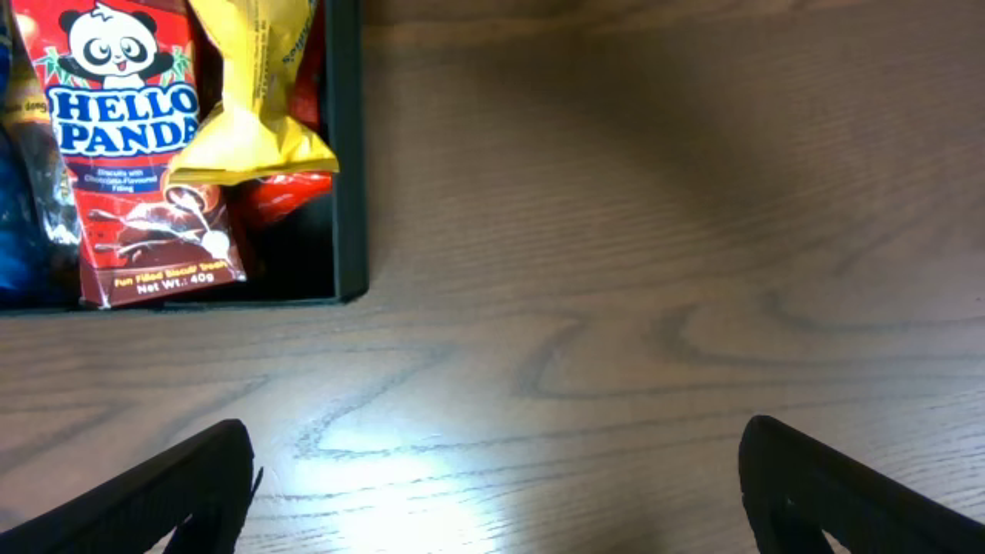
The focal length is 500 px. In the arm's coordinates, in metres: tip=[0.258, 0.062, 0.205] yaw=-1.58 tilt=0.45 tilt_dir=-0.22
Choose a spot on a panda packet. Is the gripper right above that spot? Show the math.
Panda packet: pixel (108, 46)
Where the gripper would land: (453, 333)
Offset right in the image ≈ -0.140 m
Offset up in the image ≈ 0.125 m
Image right, in the arm's axes = (cos(yaw), sin(yaw)) = (cos(-1.58), sin(-1.58)) = (-0.009, -1.000)
Image up, in the arm's axes = (-sin(yaw), cos(yaw)) = (1.000, -0.009)
Move = offset right × image right + offset up × image up = -0.140 × (-0.009, -1.000) + 0.125 × (1.000, -0.009) = (0.126, 0.139) m
Goal = tip + move = (0.258, 0.062) + (0.126, 0.139) = (0.384, 0.201) m
Length of the move = √(0.126² + 0.139²) = 0.188 m
Lined up (within 0.02 m)? 0.188 ≥ 0.02, so no
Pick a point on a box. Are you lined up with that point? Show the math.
Box: pixel (319, 237)
Where the gripper would land: (453, 333)
Offset right in the image ≈ -0.081 m
Offset up in the image ≈ 0.058 m
Image right, in the arm's axes = (cos(yaw), sin(yaw)) = (cos(-1.58), sin(-1.58)) = (-0.009, -1.000)
Image up, in the arm's axes = (-sin(yaw), cos(yaw)) = (1.000, -0.009)
Move = offset right × image right + offset up × image up = -0.081 × (-0.009, -1.000) + 0.058 × (1.000, -0.009) = (0.059, 0.080) m
Goal = tip + move = (0.258, 0.062) + (0.059, 0.080) = (0.317, 0.142) m
Length of the move = √(0.059² + 0.080²) = 0.099 m
Lined up (within 0.02 m)? 0.099 ≥ 0.02, so no
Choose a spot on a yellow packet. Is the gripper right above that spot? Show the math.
Yellow packet: pixel (251, 145)
Where the gripper would land: (453, 333)
Offset right in the image ≈ -0.085 m
Offset up in the image ≈ 0.086 m
Image right, in the arm's axes = (cos(yaw), sin(yaw)) = (cos(-1.58), sin(-1.58)) = (-0.009, -1.000)
Image up, in the arm's axes = (-sin(yaw), cos(yaw)) = (1.000, -0.009)
Move = offset right × image right + offset up × image up = -0.085 × (-0.009, -1.000) + 0.086 × (1.000, -0.009) = (0.087, 0.084) m
Goal = tip + move = (0.258, 0.062) + (0.087, 0.084) = (0.345, 0.146) m
Length of the move = √(0.087² + 0.084²) = 0.121 m
Lined up (within 0.02 m)? 0.121 ≥ 0.02, so no
